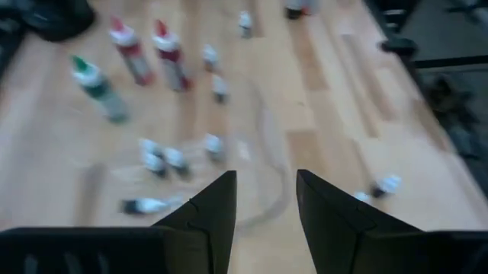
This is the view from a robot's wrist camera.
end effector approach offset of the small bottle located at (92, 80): 23 cm
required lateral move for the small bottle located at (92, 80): Left
